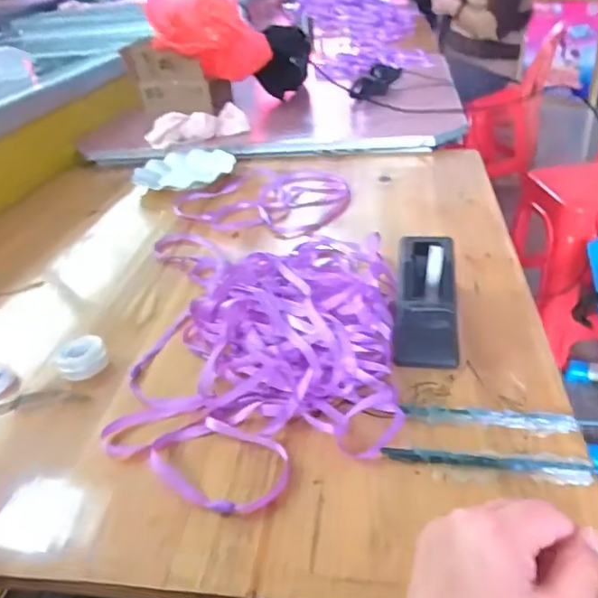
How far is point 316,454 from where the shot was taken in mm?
440

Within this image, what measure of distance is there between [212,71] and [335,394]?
85.2 centimetres

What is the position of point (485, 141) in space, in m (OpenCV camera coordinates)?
(0.852, -0.720, 2.450)

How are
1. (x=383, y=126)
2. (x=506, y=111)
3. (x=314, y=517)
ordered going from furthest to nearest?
1. (x=506, y=111)
2. (x=383, y=126)
3. (x=314, y=517)

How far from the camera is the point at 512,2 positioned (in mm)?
2002

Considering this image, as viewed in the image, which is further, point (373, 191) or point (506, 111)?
point (506, 111)

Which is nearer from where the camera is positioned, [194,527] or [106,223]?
[194,527]

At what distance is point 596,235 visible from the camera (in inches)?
51.97

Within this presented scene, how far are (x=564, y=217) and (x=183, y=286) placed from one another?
1075 mm

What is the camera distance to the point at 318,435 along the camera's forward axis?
0.45m

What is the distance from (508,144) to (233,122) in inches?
67.38

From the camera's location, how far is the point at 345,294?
0.55 meters

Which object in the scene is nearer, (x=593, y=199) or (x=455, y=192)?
(x=455, y=192)

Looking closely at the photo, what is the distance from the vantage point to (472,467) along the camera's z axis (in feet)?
1.37

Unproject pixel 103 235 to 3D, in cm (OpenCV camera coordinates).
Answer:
(-31.8, -10.4, 89.1)

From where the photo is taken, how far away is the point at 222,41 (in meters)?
1.06

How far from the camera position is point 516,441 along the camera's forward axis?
0.44 meters

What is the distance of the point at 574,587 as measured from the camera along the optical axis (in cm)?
28.3

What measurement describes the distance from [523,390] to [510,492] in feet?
0.36

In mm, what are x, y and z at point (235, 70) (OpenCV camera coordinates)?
(-131, -470, 1106)

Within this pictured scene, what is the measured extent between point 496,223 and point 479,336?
285mm

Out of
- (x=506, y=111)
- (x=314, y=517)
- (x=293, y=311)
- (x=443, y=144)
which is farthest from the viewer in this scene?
(x=506, y=111)

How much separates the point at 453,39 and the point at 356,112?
4.266ft
